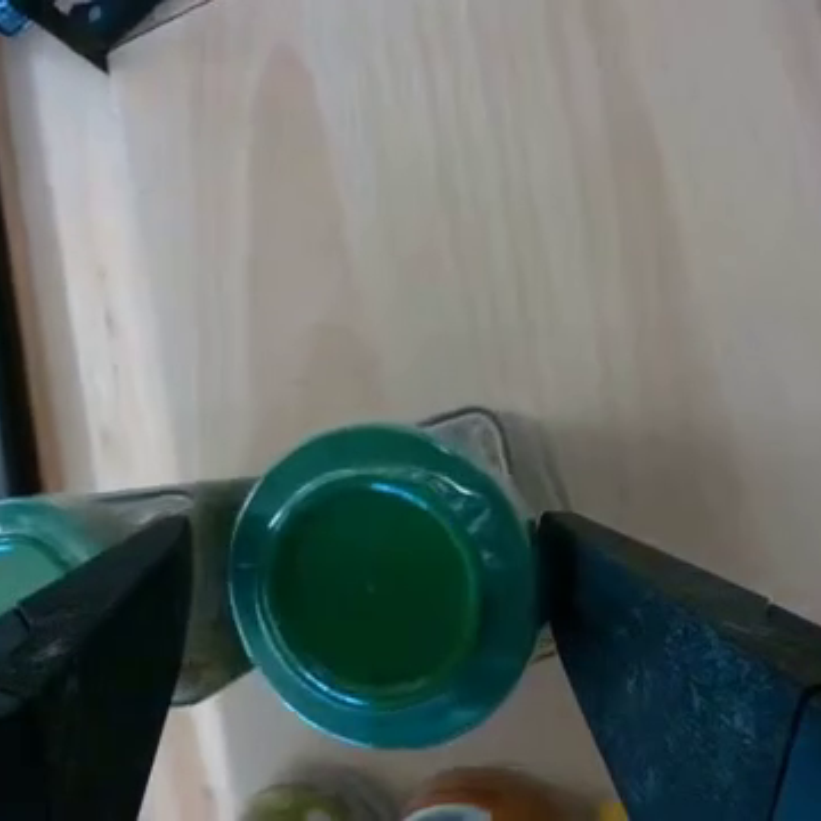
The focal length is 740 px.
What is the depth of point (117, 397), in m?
0.300
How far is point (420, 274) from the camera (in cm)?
20.8
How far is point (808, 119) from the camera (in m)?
0.173
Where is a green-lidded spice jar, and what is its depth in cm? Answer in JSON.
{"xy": [381, 571], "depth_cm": 10.0}
